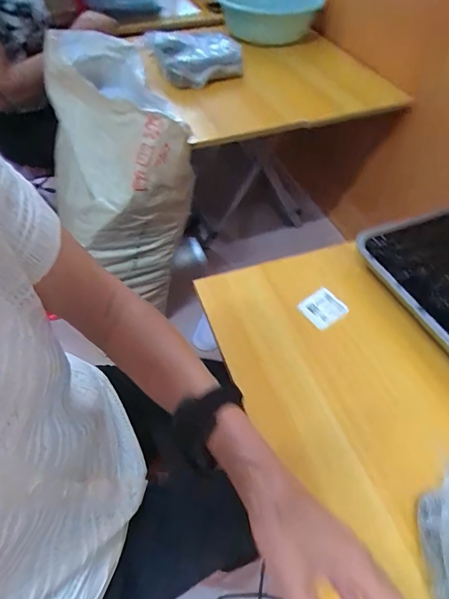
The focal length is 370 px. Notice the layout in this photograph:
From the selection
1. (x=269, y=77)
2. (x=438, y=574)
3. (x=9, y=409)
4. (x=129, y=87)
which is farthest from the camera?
(x=269, y=77)

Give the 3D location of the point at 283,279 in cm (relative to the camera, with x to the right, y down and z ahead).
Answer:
(8.6, -2.9, 54.9)

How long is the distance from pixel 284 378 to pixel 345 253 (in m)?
0.233

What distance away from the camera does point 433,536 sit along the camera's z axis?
0.335m

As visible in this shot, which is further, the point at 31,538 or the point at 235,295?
the point at 235,295

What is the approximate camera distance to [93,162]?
0.650 m

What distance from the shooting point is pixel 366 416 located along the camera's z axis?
0.455 m

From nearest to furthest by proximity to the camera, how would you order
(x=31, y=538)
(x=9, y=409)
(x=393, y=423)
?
(x=9, y=409) → (x=31, y=538) → (x=393, y=423)

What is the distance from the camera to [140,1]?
0.955m

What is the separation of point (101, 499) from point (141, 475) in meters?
0.073

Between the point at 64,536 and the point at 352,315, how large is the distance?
40.9cm

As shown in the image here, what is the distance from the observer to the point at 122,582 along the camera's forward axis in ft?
1.368

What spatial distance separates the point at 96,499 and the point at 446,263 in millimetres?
508

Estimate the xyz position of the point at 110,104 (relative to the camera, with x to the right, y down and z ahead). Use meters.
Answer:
(-0.179, -0.306, 0.586)

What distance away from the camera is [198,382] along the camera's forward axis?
313 mm

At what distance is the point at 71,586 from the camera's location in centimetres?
32.7

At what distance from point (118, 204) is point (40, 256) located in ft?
1.340

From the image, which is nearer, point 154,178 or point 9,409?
point 9,409

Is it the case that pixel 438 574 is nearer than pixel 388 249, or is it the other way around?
pixel 438 574

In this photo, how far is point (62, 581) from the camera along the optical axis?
1.045 ft

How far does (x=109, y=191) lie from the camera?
65.1cm

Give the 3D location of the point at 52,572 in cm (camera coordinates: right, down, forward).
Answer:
(-14.2, 22.5, 30.8)

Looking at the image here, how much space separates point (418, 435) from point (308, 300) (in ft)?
0.689
